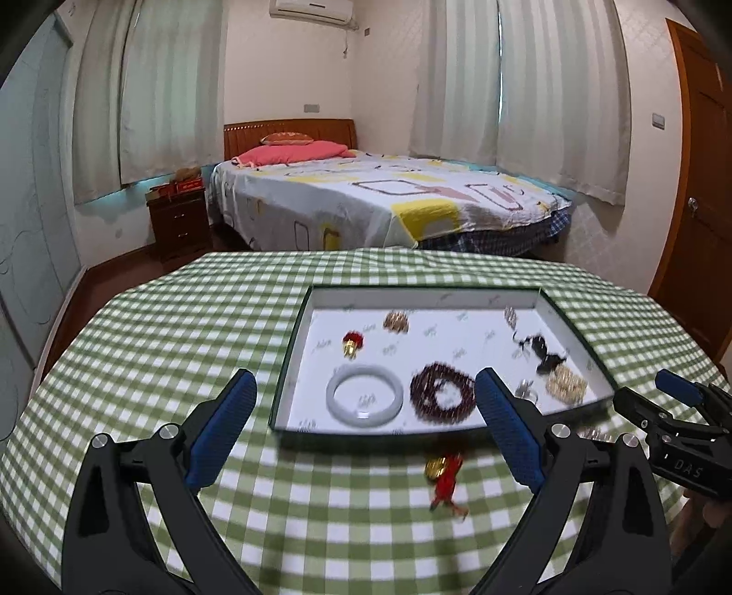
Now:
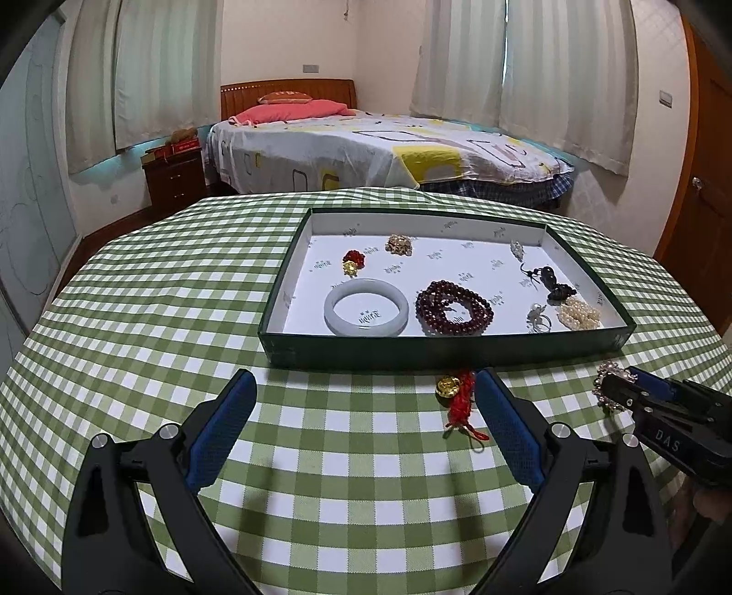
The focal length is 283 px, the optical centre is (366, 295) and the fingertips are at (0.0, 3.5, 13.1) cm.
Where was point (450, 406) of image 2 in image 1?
[436, 485]
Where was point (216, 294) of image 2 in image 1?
[225, 371]
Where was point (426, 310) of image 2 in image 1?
[419, 394]
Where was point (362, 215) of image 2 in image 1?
[361, 292]
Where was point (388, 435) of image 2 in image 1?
[382, 509]
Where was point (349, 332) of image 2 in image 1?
[348, 418]
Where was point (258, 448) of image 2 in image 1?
[272, 519]
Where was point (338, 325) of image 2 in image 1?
[339, 410]
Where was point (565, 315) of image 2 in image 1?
[553, 386]
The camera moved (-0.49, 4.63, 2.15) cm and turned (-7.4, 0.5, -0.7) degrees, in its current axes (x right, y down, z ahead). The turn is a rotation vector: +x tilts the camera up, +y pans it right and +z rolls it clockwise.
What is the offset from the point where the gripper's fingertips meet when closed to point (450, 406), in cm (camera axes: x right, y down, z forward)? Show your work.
Match in image 1: (436, 485)
Lens distortion: too large to triangulate
Depth by eye ≈ 16.9 cm
Right of the camera ≈ 5.5 cm
Down from the camera ≈ 7.3 cm
Offset = (right, down, depth) - fingertips = (5.5, 7.3, 16.9) - (0.0, 3.5, 13.1) = (5.5, 3.8, 3.8) cm
Would closing now pinch that exact spot? no
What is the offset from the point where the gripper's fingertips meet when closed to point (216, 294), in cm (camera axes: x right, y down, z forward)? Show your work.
Match in image 1: (225, 371)
Lens distortion: too large to triangulate
Depth by eye ≈ 25.1 cm
Right of the camera ≈ -14.8 cm
Down from the camera ≈ -0.1 cm
Offset = (right, down, depth) - fingertips = (-14.8, -0.1, 25.1) - (0.0, 3.5, 13.1) = (-14.8, -3.6, 12.0) cm
Would closing now pinch that exact spot? no
